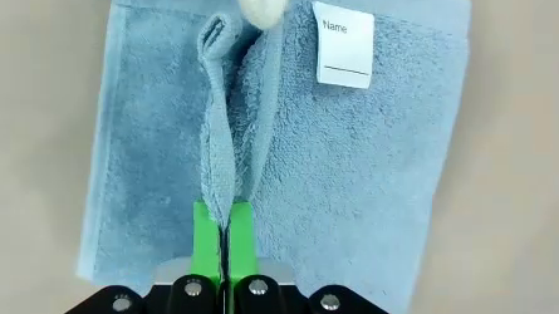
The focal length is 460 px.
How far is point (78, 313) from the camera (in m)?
0.090
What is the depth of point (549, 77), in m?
0.232
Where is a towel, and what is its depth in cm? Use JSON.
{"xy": [217, 113], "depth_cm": 14.2}
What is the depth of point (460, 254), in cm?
24.2
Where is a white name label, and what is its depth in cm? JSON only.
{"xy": [343, 30], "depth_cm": 20.3}
